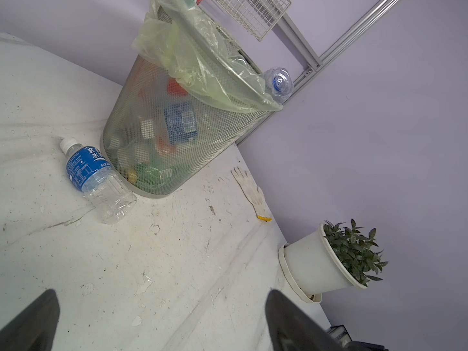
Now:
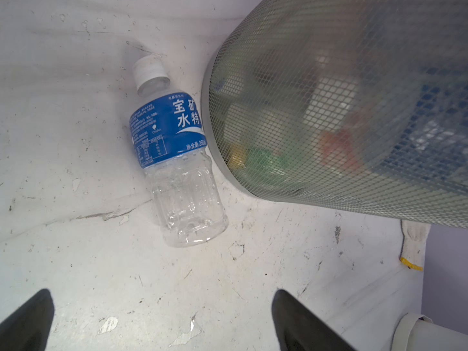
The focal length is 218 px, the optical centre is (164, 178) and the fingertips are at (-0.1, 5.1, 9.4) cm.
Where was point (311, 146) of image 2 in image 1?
[155, 148]
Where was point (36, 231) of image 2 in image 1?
[23, 239]
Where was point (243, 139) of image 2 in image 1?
[130, 163]
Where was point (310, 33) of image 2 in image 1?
[132, 109]
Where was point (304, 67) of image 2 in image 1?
[137, 121]
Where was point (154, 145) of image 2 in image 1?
[84, 170]
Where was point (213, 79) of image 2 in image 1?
[104, 143]
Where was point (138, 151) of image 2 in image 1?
[75, 178]
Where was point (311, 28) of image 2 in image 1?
[131, 107]
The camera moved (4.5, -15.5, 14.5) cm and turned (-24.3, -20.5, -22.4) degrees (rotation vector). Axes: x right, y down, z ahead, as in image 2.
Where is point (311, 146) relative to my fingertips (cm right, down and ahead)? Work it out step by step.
Same point in image 1: (155, 148)
Lens distortion: small
With the camera's turn undone = (155, 148) rotated by (24.3, 20.5, 22.4) degrees = (277, 53)
Shift in y = 53 − 146 = -93 px
Pixels from centre = 53 − 178 = -125 px
Depth = (focal length × move down − pixels from centre × move ahead) / shift = (218 × (-15.5) − (-125) × 14.5) / (-93) = (-3379 − (-1812.5)) / (-93) = -1566.5 / (-93) = 16.8 cm
Right of the camera ≈ 11.3 cm
Down from the camera ≈ -2.3 cm
From the fingertips = (right, down, depth) − fingertips = (11.3, -2.3, 16.8) − (-0.1, 5.1, 9.4) = (11.4, -7.4, 7.4) cm
Between the fingers? no
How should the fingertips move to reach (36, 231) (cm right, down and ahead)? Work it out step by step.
Same point in image 1: (23, 239)
Lens distortion: small
With the camera's turn undone = (23, 239) rotated by (24.3, 20.5, 22.4) degrees = (120, 107)
Shift in y = 107 − 231 = -124 px
Pixels from centre = 107 − 178 = -71 px
Depth = (focal length × move down − pixels from centre × move ahead) / shift = (218 × (-15.5) − (-71) × 14.5) / (-124) = (-3379 − (-1029.5)) / (-124) = -2349.5 / (-124) = 18.9 cm
Right of the camera ≈ -11.0 cm
Down from the camera ≈ 4.3 cm
From the fingertips = (right, down, depth) − fingertips = (-11.0, 4.3, 18.9) − (-0.1, 5.1, 9.4) = (-10.9, -0.8, 9.5) cm
Between the fingers? no
